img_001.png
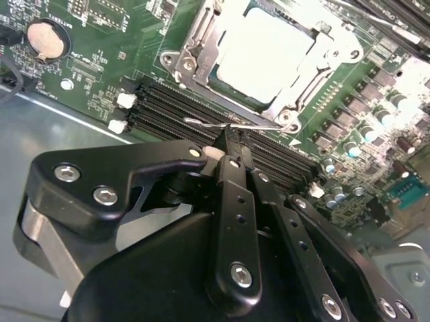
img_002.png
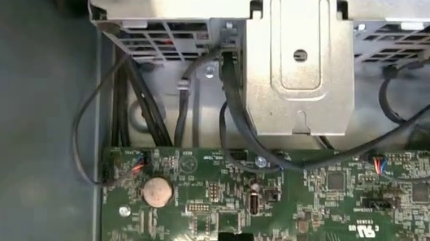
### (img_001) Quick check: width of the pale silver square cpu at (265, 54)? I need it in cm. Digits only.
4.2

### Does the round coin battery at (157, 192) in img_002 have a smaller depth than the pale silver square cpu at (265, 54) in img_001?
No

